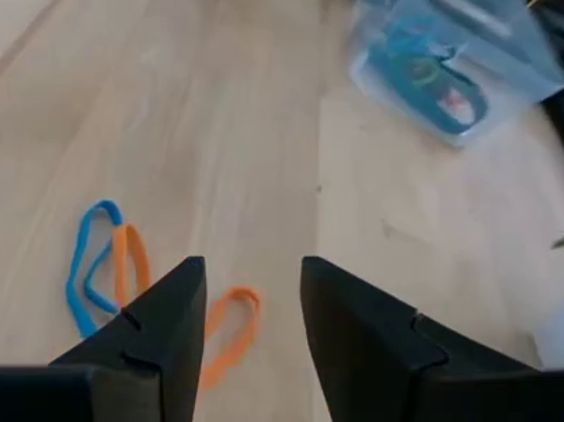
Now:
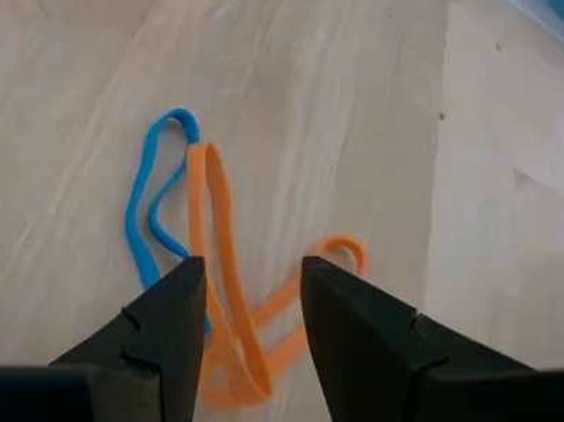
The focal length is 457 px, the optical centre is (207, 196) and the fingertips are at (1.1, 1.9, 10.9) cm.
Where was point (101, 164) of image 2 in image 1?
[45, 248]
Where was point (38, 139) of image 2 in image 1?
out of view
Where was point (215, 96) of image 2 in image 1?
[133, 188]
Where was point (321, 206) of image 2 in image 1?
[225, 265]
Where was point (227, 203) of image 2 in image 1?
[146, 269]
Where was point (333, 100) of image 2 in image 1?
[229, 183]
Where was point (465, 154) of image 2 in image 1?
[341, 216]
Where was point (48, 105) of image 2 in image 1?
[1, 207]
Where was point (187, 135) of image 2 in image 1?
[112, 219]
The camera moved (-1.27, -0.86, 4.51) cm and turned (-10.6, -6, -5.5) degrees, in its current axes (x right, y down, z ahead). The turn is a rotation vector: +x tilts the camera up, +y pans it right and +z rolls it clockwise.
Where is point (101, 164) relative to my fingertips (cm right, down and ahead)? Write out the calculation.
In image 1: (45, 248)
Lens distortion: small
With the camera's turn undone = (45, 248) rotated by (10.6, 6, 5.5) degrees = (97, 150)
Shift in y = 150 − 164 = -14 px
Pixels from centre = 150 − 196 = -46 px
Depth = (focal length × move down − pixels from centre × move ahead) / shift = (457 × (-0.86) − (-46) × 4.51) / (-14) = (-393.02 − (-207.46)) / (-14) = -185.56 / (-14) = 13.3 cm
Right of the camera = (x − centre x) × depth / focal length = (101 − 207) × 13.3 / 457 = -3.1 cm
Down from the camera = (y − centre y) × depth / focal length = (164 − 196) × 13.3 / 457 = -0.9 cm
Offset = (right, down, depth) − fingertips = (-3.1, -0.9, 13.3) − (1.1, 1.9, 10.9) = (-4.2, -2.8, 2.4) cm
Between the fingers? no
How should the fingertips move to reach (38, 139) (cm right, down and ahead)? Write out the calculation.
In image 1: out of view, so can't triangulate
Estimated depth ≈ 13.8 cm
Right of the camera = (x − centre x) × depth / focal length = (38 − 207) × 13.8 / 457 = -5.1 cm
Down from the camera = (y − centre y) × depth / focal length = (139 − 196) × 13.8 / 457 = -1.7 cm
Offset = (right, down, depth) − fingertips = (-5.1, -1.7, 13.8) − (1.1, 1.9, 10.9) = (-6.2, -3.6, 2.9) cm
Between the fingers? no
